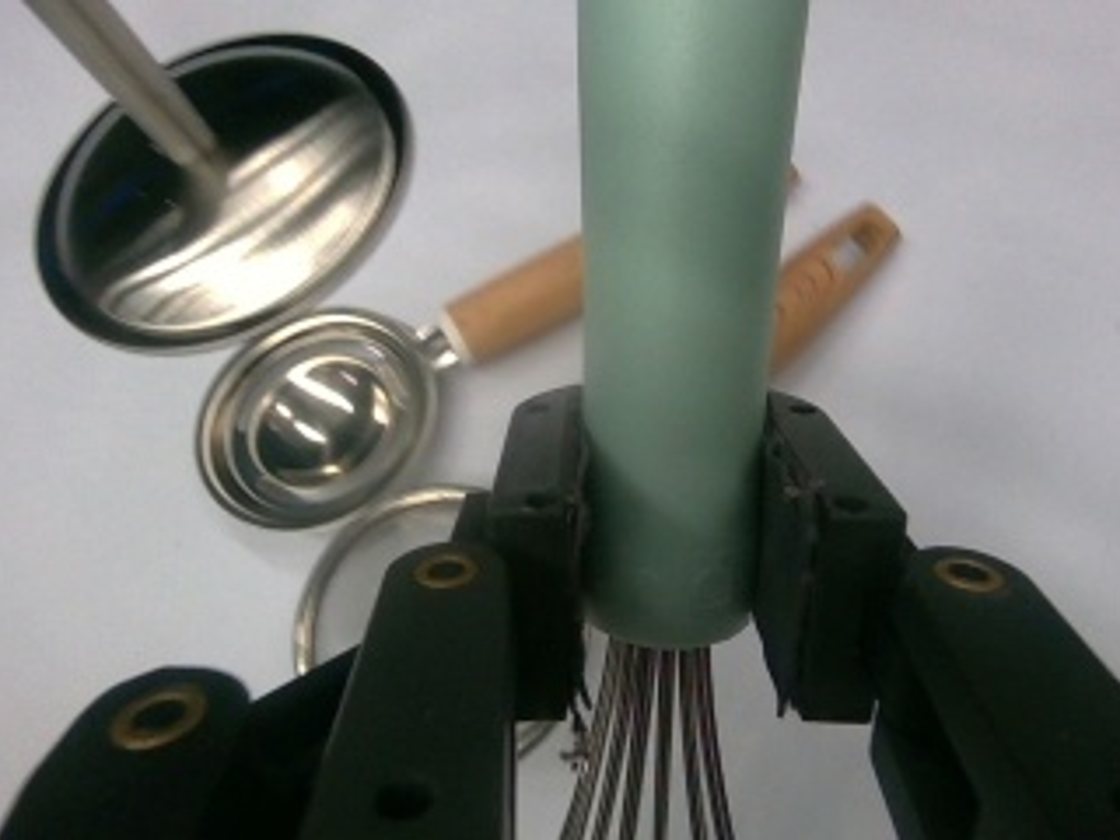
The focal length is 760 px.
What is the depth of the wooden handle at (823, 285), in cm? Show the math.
True size: about 1.9 cm
Endpoints: (796, 258), (843, 305)
Apparent size = sqrt((843 - 796)^2 + (305 - 258)^2) = 66 px
Distance = focal length * true size / apparent size = 760 * 1.9 / 66 = 21.9 cm
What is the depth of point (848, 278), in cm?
22.4
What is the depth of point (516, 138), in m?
0.276
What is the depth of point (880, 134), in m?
0.255
